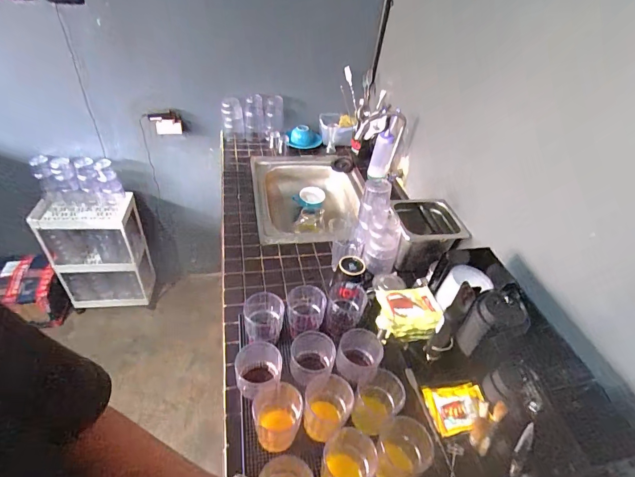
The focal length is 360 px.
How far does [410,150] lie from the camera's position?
4.123 feet

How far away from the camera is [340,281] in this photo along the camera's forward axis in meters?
0.842

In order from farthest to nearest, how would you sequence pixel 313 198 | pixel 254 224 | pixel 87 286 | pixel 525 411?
1. pixel 87 286
2. pixel 313 198
3. pixel 254 224
4. pixel 525 411

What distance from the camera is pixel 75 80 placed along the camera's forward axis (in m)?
1.475

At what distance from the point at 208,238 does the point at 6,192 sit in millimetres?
871

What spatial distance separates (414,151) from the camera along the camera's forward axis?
1252 millimetres

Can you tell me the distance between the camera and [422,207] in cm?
100.4

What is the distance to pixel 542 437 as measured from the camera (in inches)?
22.27

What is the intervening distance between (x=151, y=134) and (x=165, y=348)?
101.7 cm

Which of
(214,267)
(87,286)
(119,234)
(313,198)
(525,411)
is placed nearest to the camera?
(525,411)

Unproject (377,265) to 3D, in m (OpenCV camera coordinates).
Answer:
(0.156, 0.070, 0.927)

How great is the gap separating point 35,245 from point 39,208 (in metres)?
0.202

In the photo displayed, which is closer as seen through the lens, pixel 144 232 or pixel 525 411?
pixel 525 411

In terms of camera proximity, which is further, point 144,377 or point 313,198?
point 144,377

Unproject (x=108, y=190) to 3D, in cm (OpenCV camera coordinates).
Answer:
(-92.0, -21.3, 154.2)

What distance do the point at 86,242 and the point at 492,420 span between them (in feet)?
5.750

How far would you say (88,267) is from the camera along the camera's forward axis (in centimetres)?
167.5

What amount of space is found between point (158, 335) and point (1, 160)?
101.3 centimetres

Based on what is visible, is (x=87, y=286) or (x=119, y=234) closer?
(x=119, y=234)

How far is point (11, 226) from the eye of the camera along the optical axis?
60.36 inches

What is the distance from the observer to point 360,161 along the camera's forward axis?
1443 millimetres

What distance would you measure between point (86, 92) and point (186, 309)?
1115 millimetres

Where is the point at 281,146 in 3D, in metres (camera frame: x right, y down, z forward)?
(-0.154, -0.388, 1.505)
